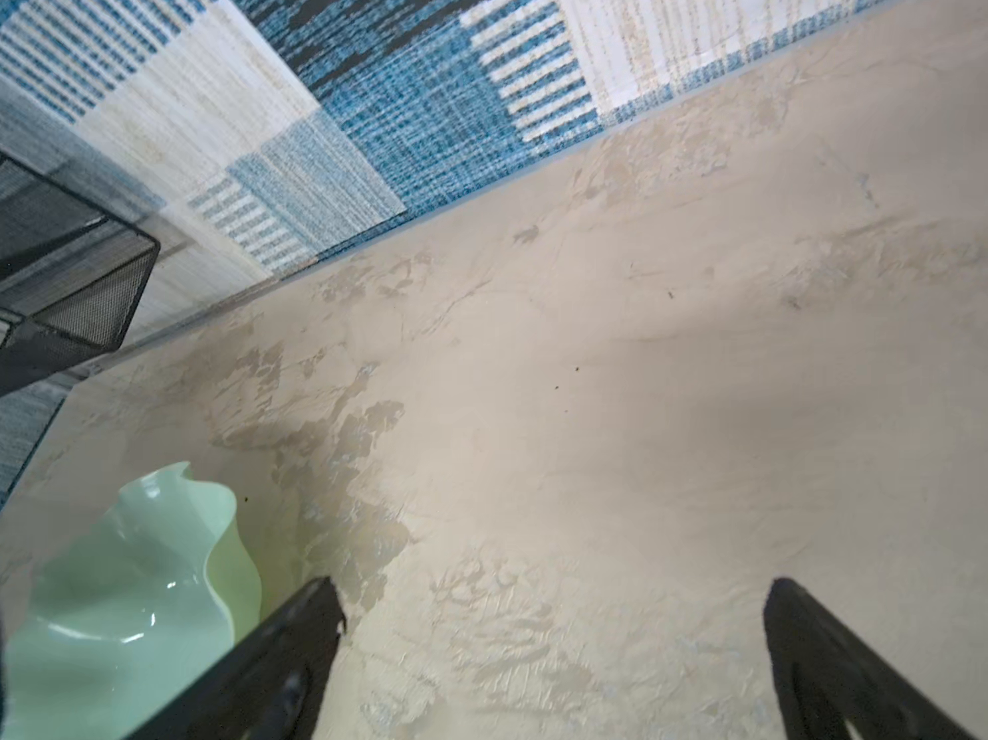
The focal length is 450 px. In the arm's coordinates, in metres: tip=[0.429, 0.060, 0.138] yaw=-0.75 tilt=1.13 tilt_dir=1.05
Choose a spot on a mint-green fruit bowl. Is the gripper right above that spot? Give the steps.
Mint-green fruit bowl: pixel (143, 604)
Going straight down, the gripper lands at: (675, 645)
Gap right in the picture ~ -0.366 m
Gap up in the picture ~ 0.035 m
Picture right, in the arm's axes = (cos(yaw), sin(yaw)) = (cos(-0.75), sin(-0.75)) = (0.732, -0.682)
Picture up, in the arm's axes = (-sin(yaw), cos(yaw)) = (0.682, 0.732)
Move = gap right * picture right + gap up * picture up = -0.366 * (0.732, -0.682) + 0.035 * (0.682, 0.732) = (-0.244, 0.275) m
New position = tip + move = (0.429, 0.060) + (-0.244, 0.275) = (0.185, 0.335) m
Distance to move = sqrt((-0.244)**2 + 0.275**2) = 0.368 m
Lined up (within 0.02 m)? 0.368 >= 0.02, so no
